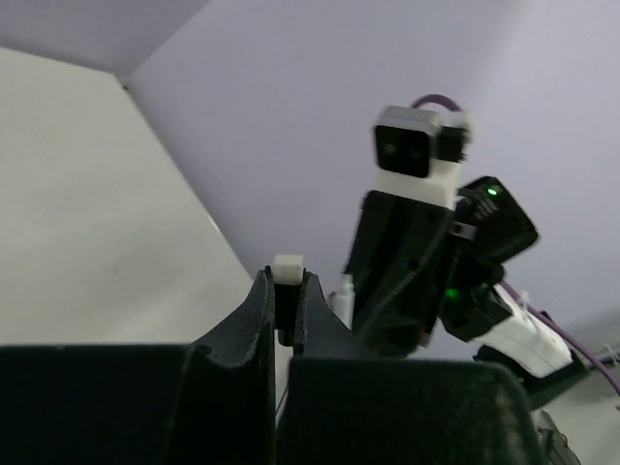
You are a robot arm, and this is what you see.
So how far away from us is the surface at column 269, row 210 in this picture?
33.0in
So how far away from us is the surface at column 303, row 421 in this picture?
1.2in
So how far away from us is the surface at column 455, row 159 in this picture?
10.1in
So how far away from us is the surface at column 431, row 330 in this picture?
10.2in
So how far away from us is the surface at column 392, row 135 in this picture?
9.9in
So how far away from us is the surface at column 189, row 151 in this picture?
33.1in
